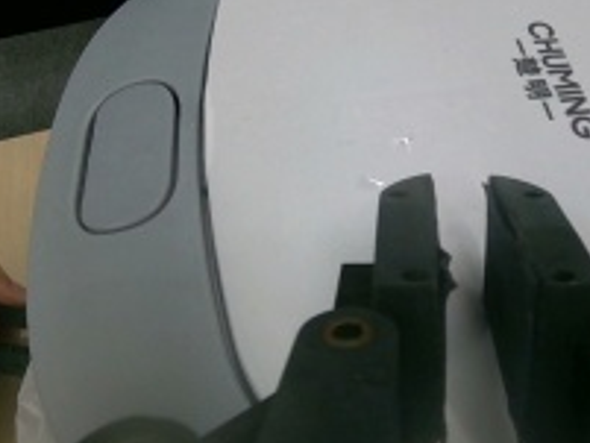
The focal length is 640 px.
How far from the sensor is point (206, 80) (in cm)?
15.2

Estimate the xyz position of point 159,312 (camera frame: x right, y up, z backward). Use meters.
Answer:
(-0.023, -0.016, -0.121)

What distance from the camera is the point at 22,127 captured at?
55.99 inches

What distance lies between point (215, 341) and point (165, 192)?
0.04 m

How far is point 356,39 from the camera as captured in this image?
0.15 meters

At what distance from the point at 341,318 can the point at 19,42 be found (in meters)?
1.68

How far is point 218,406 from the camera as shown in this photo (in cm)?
10.8

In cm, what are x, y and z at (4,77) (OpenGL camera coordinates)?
(-62.9, 32.0, -151.4)

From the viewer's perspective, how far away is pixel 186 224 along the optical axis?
12.9 centimetres

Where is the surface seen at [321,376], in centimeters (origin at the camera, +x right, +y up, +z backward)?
(0.3, -1.5, -6.3)

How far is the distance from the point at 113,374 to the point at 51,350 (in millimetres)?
14

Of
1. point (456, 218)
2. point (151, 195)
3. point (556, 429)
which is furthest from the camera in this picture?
point (151, 195)

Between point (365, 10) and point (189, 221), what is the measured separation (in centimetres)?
7.4

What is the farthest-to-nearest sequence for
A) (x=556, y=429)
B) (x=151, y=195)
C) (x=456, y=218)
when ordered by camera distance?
(x=151, y=195) → (x=456, y=218) → (x=556, y=429)

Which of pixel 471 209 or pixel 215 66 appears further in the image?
pixel 215 66

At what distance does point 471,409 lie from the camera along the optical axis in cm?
8.8

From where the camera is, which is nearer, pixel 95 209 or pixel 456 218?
pixel 456 218

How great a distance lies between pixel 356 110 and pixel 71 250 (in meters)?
0.06

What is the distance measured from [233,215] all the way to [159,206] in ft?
0.05

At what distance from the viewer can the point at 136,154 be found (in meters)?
0.14

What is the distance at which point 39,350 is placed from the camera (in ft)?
0.41

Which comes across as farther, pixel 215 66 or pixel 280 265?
pixel 215 66

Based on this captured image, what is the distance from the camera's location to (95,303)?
126 mm
